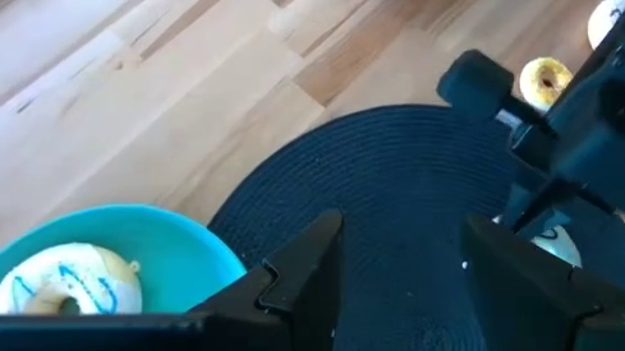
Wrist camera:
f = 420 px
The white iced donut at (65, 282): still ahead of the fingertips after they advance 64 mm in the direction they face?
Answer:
Yes.
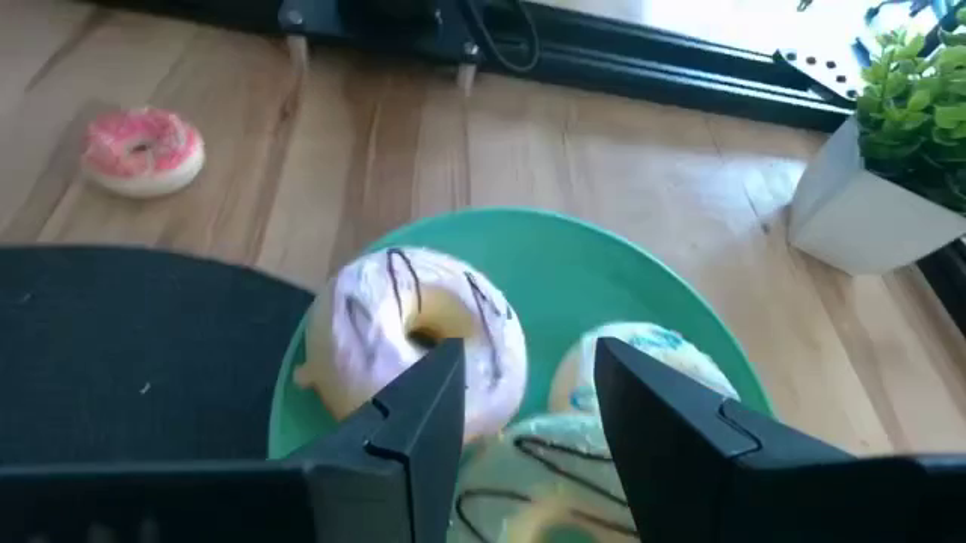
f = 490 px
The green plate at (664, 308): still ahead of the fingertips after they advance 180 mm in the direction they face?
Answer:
No.
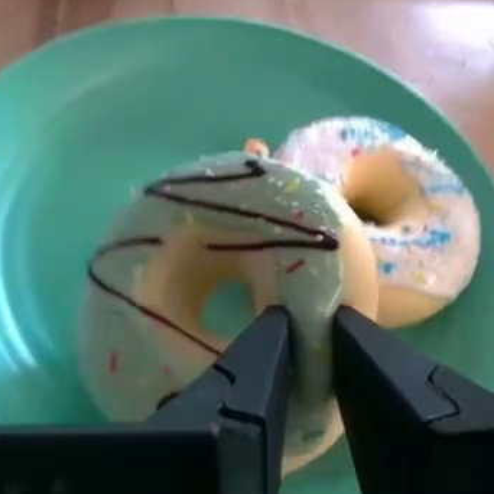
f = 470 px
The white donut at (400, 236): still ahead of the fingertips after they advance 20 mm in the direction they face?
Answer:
Yes.
